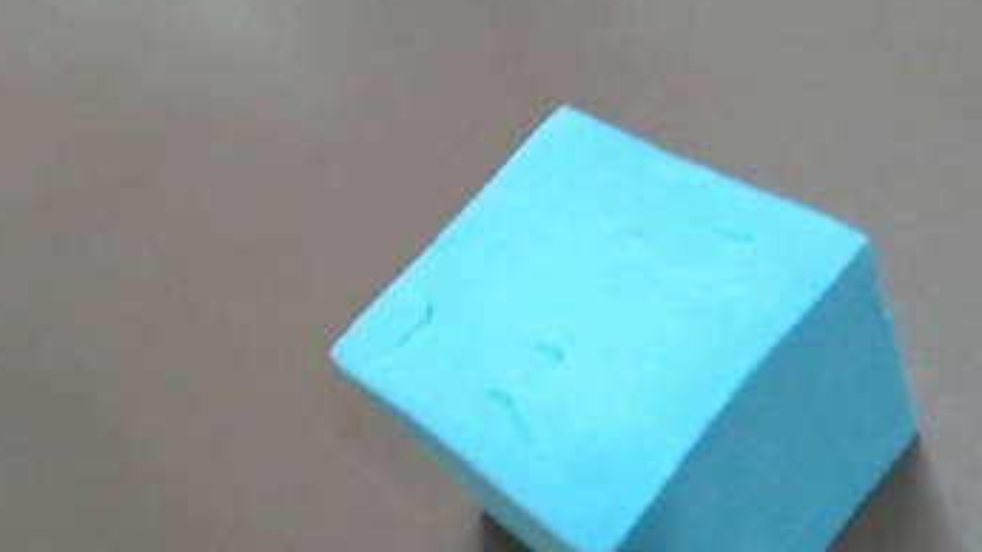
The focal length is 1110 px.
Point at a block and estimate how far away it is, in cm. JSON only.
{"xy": [641, 351], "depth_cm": 15.3}
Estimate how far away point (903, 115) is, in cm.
23.9
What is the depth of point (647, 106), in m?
0.27
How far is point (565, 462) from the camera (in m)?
0.15
